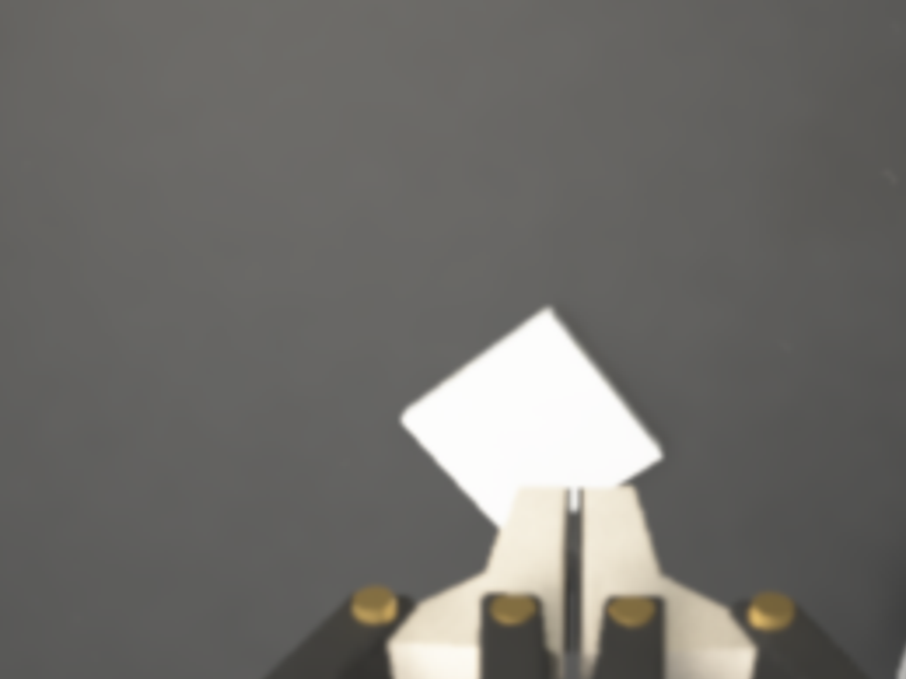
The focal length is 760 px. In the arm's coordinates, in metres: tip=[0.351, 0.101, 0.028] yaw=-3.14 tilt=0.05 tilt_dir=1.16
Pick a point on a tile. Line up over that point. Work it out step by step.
Tile: at (533, 421)
Spot straight below the gripper: (584, 311)
Offset right in the picture ≈ -0.014 m
Offset up in the picture ≈ -0.031 m
Picture right, in the arm's axes = (cos(yaw), sin(yaw)) = (cos(-3.14), sin(-3.14)) = (-1.000, -0.002)
Picture up, in the arm's axes = (-sin(yaw), cos(yaw)) = (0.002, -1.000)
Move = offset right * picture right + offset up * picture up = -0.014 * (-1.000, -0.002) + (-0.031) * (0.002, -1.000) = (0.014, 0.031) m
Target = tip + move = (0.351, 0.101) + (0.014, 0.031) = (0.365, 0.132) m
Distance to move = sqrt(0.014^2 + 0.031^2) = 0.034 m
Already lined up (within 0.02 m)? 0.034 >= 0.02, so no
